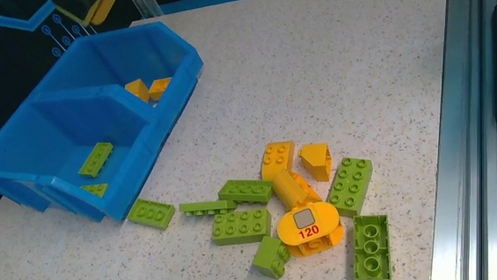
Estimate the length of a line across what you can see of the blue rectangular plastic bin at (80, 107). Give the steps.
True span ≈ 33.7 cm
Edge pixels: (37, 209), (139, 26)
Apparent span = √((139 − 37)² + (209 − 26)²) = 210 px
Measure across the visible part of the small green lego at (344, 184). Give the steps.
True span ≈ 3.5 cm
Edge pixels: (333, 181), (366, 191)
Apparent span = √((366 − 333)² + (191 − 181)²) = 34 px
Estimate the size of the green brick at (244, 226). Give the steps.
True span ≈ 6.6 cm
Edge pixels: (213, 230), (270, 224)
Apparent span = √((270 − 213)² + (230 − 224)²) = 57 px
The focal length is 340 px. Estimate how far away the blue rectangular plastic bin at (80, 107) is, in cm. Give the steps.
Depth = focal length × true span ÷ apparent span = 340 × 33.7 ÷ 210 = 54.6 cm
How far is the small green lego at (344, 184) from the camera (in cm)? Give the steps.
Depth = focal length × true span ÷ apparent span = 340 × 3.5 ÷ 34 = 35.0 cm
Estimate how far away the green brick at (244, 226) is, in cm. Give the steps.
Depth = focal length × true span ÷ apparent span = 340 × 6.6 ÷ 57 = 39.4 cm
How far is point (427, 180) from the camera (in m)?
0.35
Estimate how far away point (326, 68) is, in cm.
50.5
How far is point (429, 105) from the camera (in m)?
0.40
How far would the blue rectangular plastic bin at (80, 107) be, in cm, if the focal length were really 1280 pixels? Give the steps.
Depth = focal length × true span ÷ apparent span = 1280 × 33.7 ÷ 210 = 205.4 cm
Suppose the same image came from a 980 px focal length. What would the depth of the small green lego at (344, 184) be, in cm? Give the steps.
Depth = focal length × true span ÷ apparent span = 980 × 3.5 ÷ 34 = 100.9 cm
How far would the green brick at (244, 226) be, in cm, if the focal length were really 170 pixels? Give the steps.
Depth = focal length × true span ÷ apparent span = 170 × 6.6 ÷ 57 = 19.7 cm
